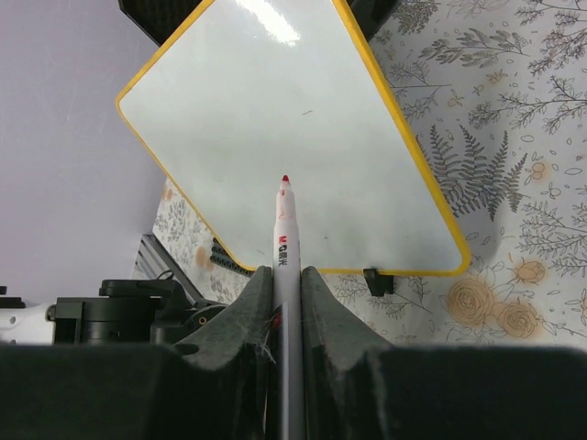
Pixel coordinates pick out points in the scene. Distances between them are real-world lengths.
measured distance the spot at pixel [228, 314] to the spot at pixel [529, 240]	301 mm
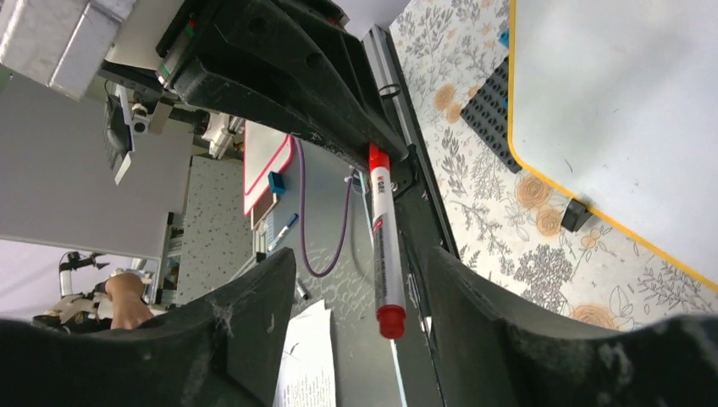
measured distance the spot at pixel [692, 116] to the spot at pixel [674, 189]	53 mm
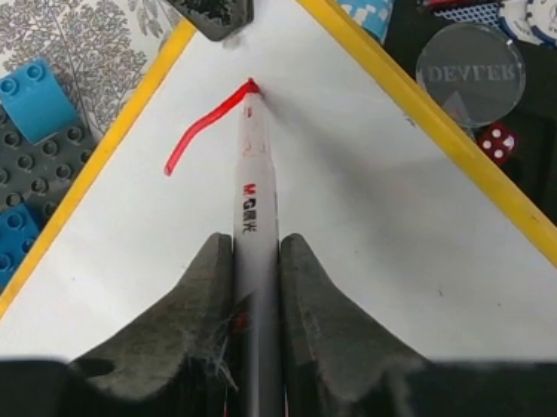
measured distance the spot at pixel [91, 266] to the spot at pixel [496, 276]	154 mm
